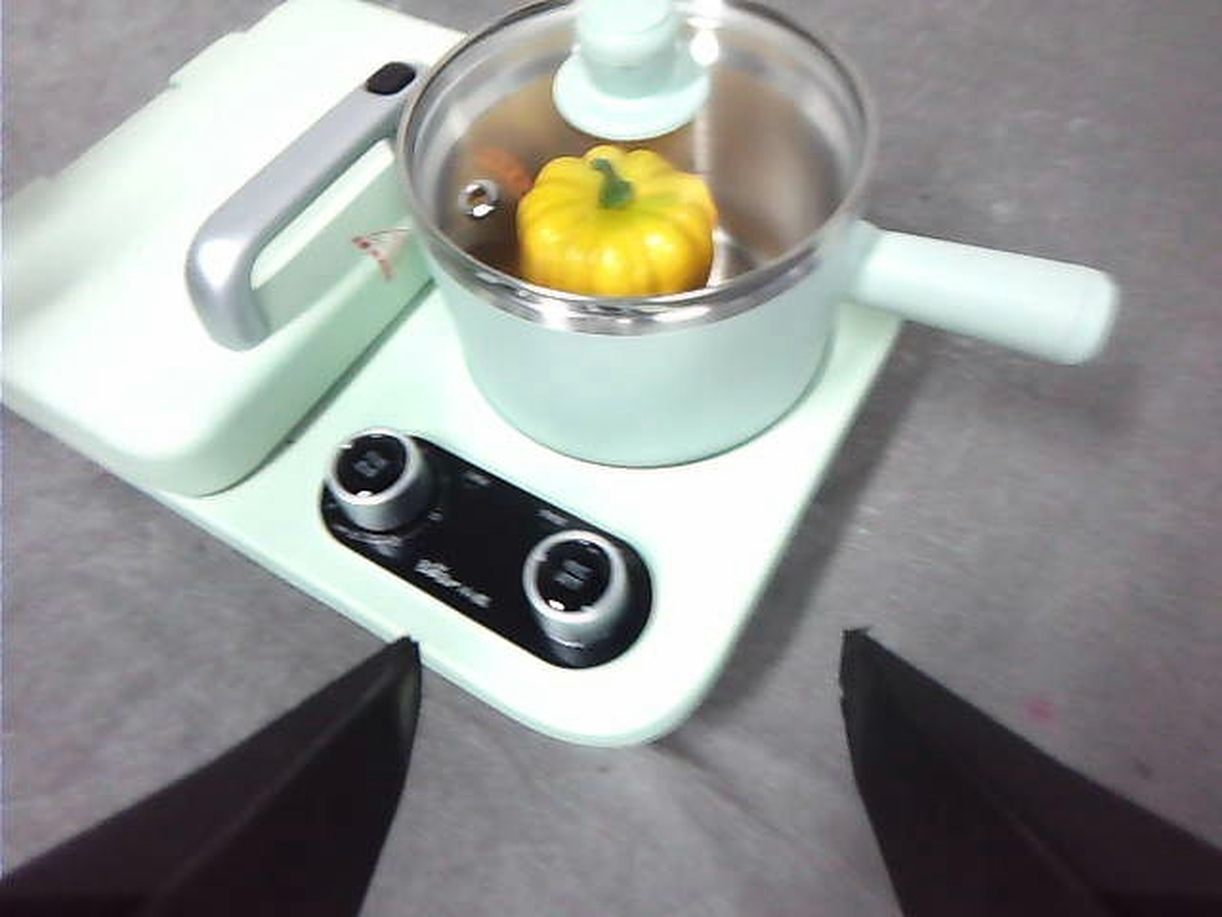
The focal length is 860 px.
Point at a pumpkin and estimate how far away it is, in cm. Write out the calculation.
Location: (617, 218)
Edges: (516, 214), (716, 226)
Apparent span = sqrt((716 - 516)^2 + (226 - 214)^2) = 200 px
Actual span ≈ 7.7 cm
Distance = focal length * actual span / apparent span = 860 * 7.7 / 200 = 33.1 cm
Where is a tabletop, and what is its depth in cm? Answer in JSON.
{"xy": [1072, 574], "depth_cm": 35.3}
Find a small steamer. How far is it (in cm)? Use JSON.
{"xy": [650, 371], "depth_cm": 27.4}
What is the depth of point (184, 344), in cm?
32.2
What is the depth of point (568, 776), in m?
0.321
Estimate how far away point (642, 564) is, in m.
0.301
